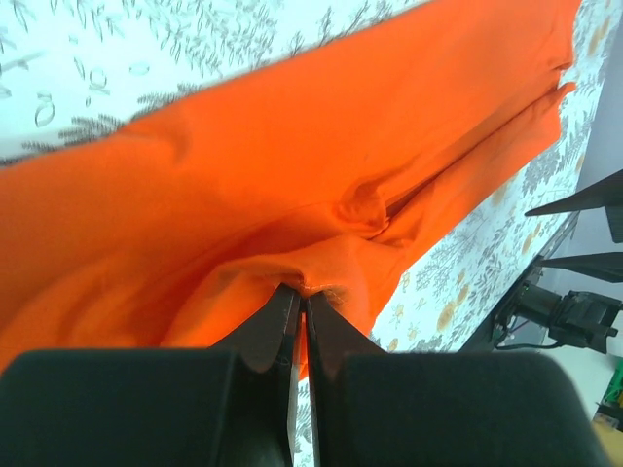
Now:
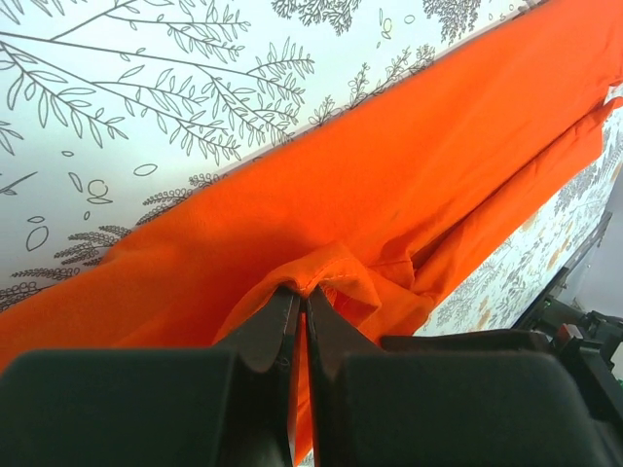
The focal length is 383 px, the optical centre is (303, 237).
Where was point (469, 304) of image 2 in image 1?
[447, 273]
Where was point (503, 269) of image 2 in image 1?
[478, 243]
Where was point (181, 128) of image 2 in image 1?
[170, 37]
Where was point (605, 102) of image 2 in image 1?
[559, 86]
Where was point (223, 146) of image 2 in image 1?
[206, 61]
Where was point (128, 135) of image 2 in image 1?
[124, 34]
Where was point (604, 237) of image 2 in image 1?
[576, 230]
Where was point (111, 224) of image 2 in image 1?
[109, 113]
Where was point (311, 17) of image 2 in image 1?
out of view
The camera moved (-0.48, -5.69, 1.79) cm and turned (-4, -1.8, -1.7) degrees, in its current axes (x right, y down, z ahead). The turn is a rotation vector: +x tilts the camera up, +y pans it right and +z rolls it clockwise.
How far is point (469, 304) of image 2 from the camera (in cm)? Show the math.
In image 1: (447, 273)
Lens distortion: small
Corrected for the turn = (447, 273) rotated by (4, 1.8, 1.7) degrees = (459, 251)
Disparity in y = 251 - 304 = -53 px
Pixels from centre = 251 - 237 = 14 px
Depth = (focal length * move down - pixels from centre * move ahead) / disparity = (383 * (-5.69) - 14 * 1.79) / (-53) = (-2179.27 - 25.06) / (-53) = -2204.33 / (-53) = 41.6 cm
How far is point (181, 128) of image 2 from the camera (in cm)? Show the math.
In image 1: (170, 37)
Lens distortion: small
Corrected for the turn = (170, 37) rotated by (4, 1.8, 1.7) degrees = (185, 0)
Disparity in y = 0 - 128 = -128 px
Pixels from centre = 0 - 237 = -237 px
Depth = (focal length * move down - pixels from centre * move ahead) / disparity = (383 * (-5.69) - (-237) * 1.79) / (-128) = (-2179.27 - (-424.23)) / (-128) = -1755.04 / (-128) = 13.7 cm
